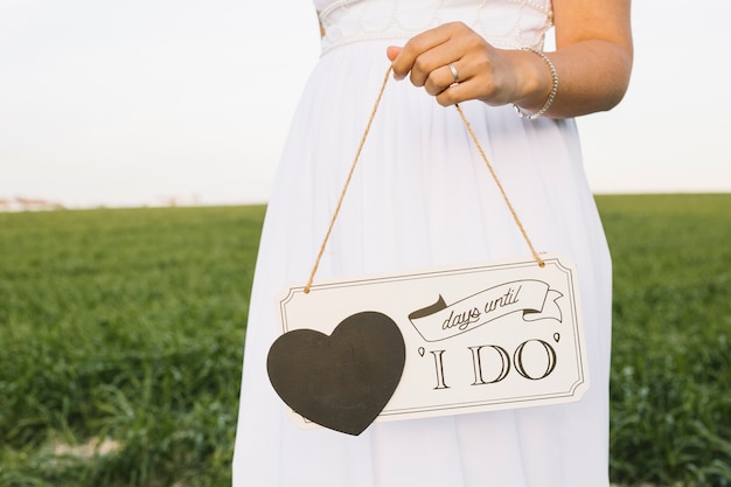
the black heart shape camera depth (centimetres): 101
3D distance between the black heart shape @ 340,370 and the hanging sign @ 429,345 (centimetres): 8
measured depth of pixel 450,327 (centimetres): 100
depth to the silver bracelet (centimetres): 105
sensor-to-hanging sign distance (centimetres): 100
